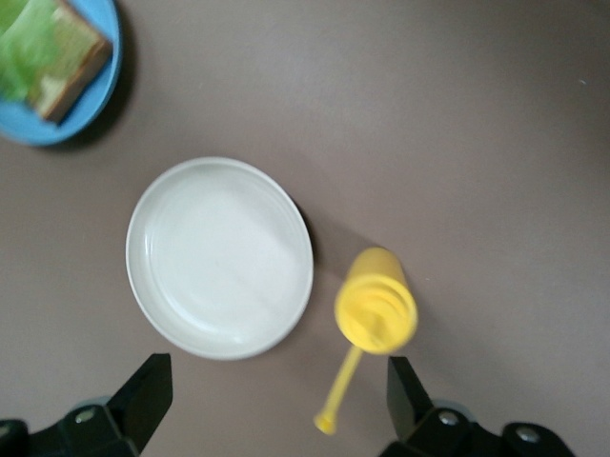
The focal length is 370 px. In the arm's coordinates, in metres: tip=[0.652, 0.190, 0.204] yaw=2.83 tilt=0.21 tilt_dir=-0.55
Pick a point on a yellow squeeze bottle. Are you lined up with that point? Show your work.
Yellow squeeze bottle: pixel (376, 309)
Spot straight below the gripper: (336, 275)
Gap right in the picture ≈ 0.040 m
Gap up in the picture ≈ 0.010 m, after correcting for the viewing angle (in raw pixels, the point is below the landing spot)
Picture right, in the arm's axes = (cos(yaw), sin(yaw)) = (cos(2.83), sin(2.83)) = (-0.952, 0.307)
Picture up, in the arm's axes = (-sin(yaw), cos(yaw)) = (-0.307, -0.952)
Move = gap right × picture right + gap up × picture up = 0.040 × (-0.952, 0.307) + 0.010 × (-0.307, -0.952) = (-0.041, 0.003) m
Goal = tip + move = (0.652, 0.190) + (-0.041, 0.003) = (0.611, 0.193) m
Distance to move = √((-0.041)² + 0.003²) = 0.041 m
Lined up (within 0.02 m)? 0.041 ≥ 0.02, so no
